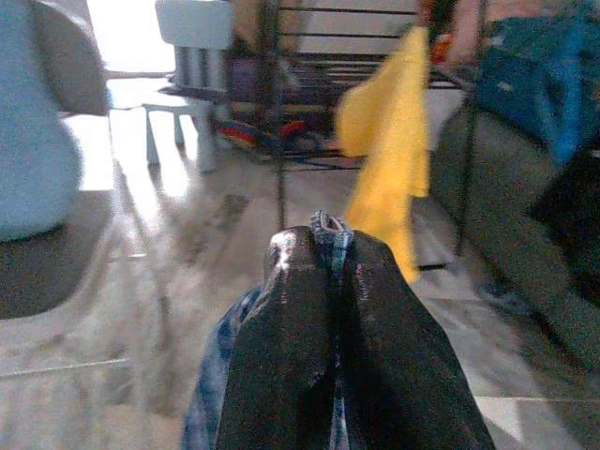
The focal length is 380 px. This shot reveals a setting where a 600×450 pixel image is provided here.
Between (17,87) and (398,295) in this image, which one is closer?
(398,295)

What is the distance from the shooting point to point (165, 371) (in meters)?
0.853

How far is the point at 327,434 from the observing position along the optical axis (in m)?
0.058

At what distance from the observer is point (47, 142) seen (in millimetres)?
600

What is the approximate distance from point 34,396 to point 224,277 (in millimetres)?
496

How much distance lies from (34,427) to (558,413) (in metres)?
1.099

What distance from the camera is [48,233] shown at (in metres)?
0.623

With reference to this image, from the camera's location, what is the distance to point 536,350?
0.964 meters

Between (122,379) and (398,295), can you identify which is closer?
(398,295)

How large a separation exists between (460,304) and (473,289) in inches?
3.40

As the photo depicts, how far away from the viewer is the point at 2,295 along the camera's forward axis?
1.653ft

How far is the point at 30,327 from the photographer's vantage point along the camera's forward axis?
474 mm

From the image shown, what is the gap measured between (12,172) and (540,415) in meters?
1.116

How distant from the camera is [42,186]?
1.960 feet

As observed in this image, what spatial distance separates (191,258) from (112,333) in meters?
0.307

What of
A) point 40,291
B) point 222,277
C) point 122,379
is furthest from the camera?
point 222,277

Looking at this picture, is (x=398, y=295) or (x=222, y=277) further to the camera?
(x=222, y=277)

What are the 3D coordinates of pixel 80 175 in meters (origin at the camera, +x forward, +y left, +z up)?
(0.656, 0.386, 0.083)

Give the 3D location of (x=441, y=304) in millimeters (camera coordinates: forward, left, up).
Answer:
(1067, -385, -224)

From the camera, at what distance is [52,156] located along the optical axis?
0.606 meters

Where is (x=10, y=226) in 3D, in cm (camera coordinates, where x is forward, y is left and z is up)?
(58.5, 45.2, -0.4)

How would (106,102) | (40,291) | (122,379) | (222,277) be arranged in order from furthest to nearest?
(222,277) → (122,379) → (106,102) → (40,291)

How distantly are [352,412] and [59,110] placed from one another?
0.729 metres
